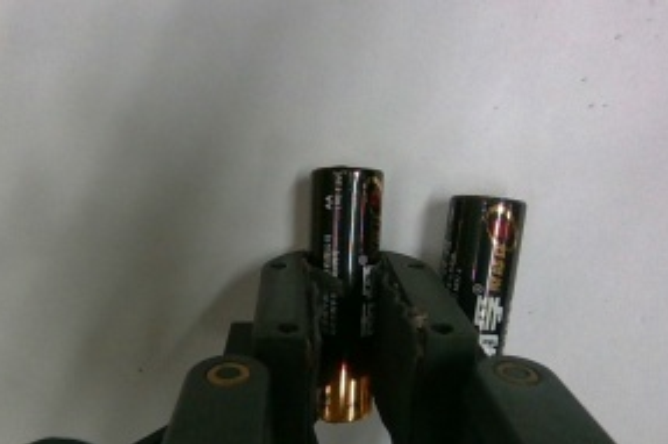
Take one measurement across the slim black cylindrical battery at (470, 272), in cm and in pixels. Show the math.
Actual span: about 1.4 cm
Opposite edges: (440, 268), (514, 279)
Span in pixels = sqrt((514 - 440)^2 + (279 - 268)^2) = 75 px
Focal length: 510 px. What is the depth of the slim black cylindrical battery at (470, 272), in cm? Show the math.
Distance from the camera = focal length * actual span / span in pixels = 510 * 1.4 / 75 = 9.5 cm
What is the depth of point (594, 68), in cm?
9.9
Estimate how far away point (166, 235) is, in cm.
10.8
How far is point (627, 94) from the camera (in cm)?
9.9
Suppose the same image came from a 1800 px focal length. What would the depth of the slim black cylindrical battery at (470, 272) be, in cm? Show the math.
Distance from the camera = focal length * actual span / span in pixels = 1800 * 1.4 / 75 = 33.6 cm
